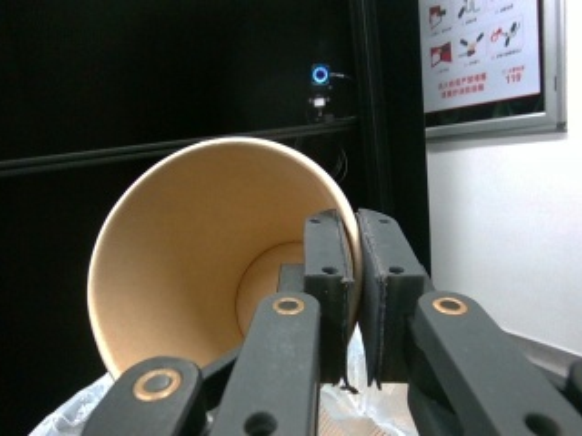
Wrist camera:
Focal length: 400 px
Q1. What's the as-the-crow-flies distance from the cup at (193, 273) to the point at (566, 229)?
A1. 153 cm

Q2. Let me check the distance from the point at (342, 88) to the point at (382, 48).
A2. 21 cm

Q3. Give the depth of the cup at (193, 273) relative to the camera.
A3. 18 cm

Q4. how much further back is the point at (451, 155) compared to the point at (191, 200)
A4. 147 cm

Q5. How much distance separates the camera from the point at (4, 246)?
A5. 105 cm

